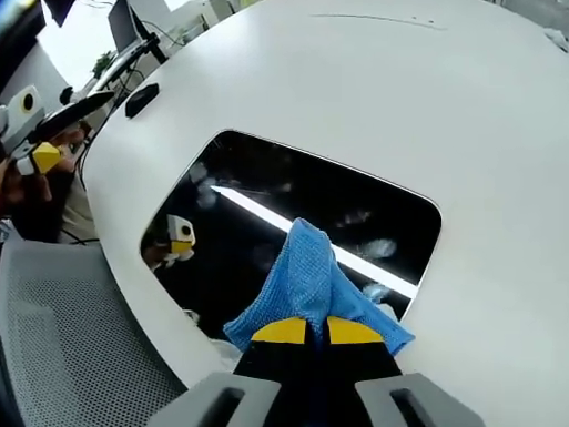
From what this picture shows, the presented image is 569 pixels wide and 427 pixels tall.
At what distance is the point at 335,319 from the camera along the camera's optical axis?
96mm

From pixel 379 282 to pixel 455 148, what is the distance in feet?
0.419

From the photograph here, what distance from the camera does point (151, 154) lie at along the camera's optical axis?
0.937ft

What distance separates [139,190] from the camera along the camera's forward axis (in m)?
0.258

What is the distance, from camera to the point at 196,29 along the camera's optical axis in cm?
314.2

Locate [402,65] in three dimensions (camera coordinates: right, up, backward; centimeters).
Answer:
(13.7, 17.8, -21.3)

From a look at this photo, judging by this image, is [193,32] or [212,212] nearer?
[212,212]

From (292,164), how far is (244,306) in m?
0.113

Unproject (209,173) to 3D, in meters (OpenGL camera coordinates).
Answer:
(-0.073, 0.038, -0.214)

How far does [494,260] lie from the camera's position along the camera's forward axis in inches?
4.09

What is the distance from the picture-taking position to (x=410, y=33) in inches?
9.87

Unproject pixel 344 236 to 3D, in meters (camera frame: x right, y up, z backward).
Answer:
(0.038, -0.015, -0.145)

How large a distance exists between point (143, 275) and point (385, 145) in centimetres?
25.0

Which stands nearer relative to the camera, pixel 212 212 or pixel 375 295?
pixel 375 295

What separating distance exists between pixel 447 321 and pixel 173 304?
200 millimetres

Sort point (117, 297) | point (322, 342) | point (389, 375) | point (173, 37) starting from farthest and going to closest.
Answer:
point (173, 37) → point (117, 297) → point (322, 342) → point (389, 375)

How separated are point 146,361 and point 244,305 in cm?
14.6

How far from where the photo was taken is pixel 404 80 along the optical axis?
199 millimetres

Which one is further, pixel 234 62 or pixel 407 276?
pixel 234 62

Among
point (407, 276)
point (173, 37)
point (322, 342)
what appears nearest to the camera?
point (322, 342)

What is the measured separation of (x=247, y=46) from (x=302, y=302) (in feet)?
1.539

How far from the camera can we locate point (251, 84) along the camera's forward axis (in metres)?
0.278

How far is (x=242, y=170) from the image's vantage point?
20.0 cm
